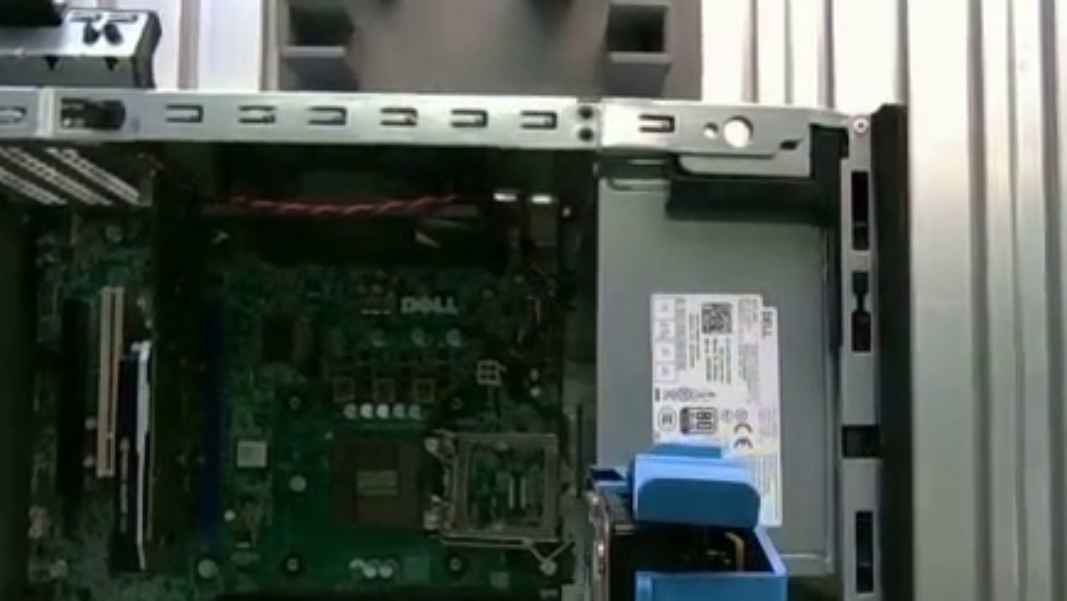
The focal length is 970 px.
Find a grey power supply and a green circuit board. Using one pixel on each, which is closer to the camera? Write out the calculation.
Grey power supply: pixel (715, 295), depth ≈ 32.4 cm
Green circuit board: pixel (322, 464), depth ≈ 44.8 cm
Compare the depths: 32.4 < 44.8
Closer: grey power supply
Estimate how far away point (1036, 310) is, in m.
0.495
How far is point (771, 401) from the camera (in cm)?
32.3
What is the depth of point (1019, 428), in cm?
49.1
